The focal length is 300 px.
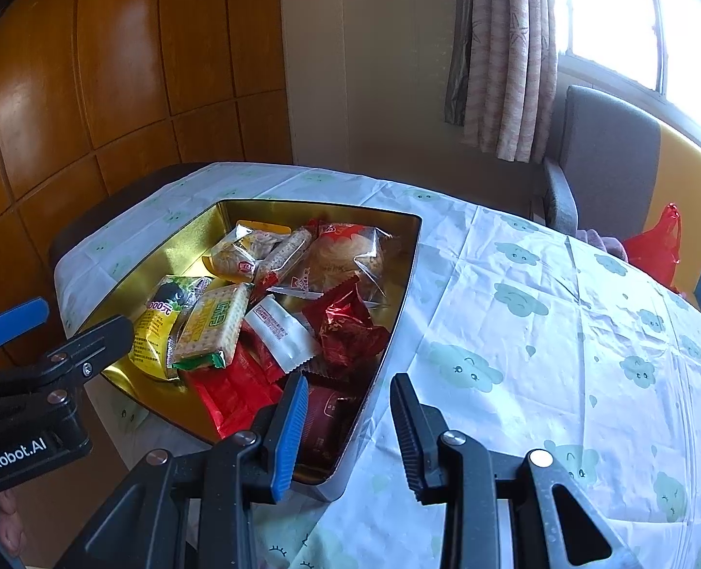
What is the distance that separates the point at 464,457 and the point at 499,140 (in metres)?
1.080

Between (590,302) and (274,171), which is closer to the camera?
(590,302)

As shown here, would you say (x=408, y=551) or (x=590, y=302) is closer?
(x=408, y=551)

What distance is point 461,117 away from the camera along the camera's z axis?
1.085 meters

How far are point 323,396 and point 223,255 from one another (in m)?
0.198

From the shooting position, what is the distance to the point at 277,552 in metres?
0.121

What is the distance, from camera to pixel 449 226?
0.404 metres

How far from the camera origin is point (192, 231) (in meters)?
0.340

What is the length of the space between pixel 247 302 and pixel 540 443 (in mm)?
278

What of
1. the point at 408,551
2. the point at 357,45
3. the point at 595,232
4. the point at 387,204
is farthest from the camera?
the point at 357,45

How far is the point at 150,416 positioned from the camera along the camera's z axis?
192 millimetres

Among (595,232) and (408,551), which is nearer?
(408,551)

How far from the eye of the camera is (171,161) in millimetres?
1097

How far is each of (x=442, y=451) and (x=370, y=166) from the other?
1.627m

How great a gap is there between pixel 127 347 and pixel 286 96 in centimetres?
187.4

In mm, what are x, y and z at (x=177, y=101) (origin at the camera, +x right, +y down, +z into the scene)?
(-765, -836, 984)

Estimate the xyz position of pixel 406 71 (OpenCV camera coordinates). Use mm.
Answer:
(264, -1004, 1121)

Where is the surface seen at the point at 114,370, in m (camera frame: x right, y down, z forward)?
(-0.241, 0.084, 0.223)

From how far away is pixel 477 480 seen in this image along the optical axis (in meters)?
0.055

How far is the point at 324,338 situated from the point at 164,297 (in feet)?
0.516

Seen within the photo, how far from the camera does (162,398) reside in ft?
0.675

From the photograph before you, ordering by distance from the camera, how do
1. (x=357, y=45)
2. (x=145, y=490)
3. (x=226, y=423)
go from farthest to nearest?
(x=357, y=45) > (x=226, y=423) > (x=145, y=490)

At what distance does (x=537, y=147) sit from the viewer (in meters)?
0.889
